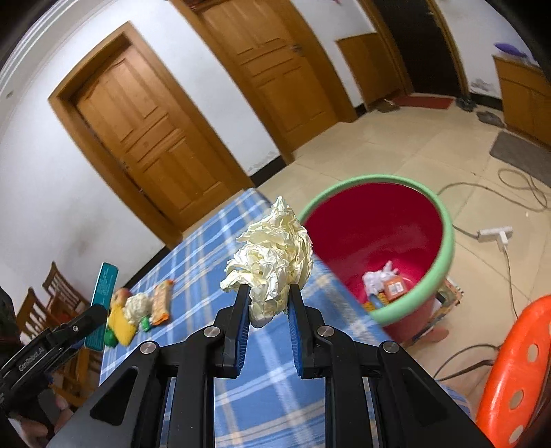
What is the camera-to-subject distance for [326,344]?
70 mm

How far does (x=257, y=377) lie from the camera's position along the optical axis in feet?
0.574

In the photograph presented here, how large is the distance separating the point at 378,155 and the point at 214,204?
1557mm

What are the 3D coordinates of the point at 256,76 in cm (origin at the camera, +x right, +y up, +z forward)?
(-14.0, 147.0, 156.9)

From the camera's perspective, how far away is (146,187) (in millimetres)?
1779

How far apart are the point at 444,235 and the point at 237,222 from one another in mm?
349

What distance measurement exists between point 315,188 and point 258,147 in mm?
686

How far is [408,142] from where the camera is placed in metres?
1.201

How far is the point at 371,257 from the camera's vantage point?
43.4cm

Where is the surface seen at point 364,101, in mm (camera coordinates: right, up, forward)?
(1004, 1452, 1807)

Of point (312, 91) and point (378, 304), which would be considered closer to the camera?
point (378, 304)

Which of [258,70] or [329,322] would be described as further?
[258,70]

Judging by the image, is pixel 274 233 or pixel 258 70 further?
pixel 258 70

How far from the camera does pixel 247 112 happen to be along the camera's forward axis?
1.543 metres

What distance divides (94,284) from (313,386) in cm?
250.1

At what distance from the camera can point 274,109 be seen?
179.1cm

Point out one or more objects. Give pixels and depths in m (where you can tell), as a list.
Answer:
- power strip (496, 234)
- orange plastic stool (517, 372)
- crumpled cream paper ball (272, 258): 0.112 m

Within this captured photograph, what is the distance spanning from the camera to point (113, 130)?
138.6 cm
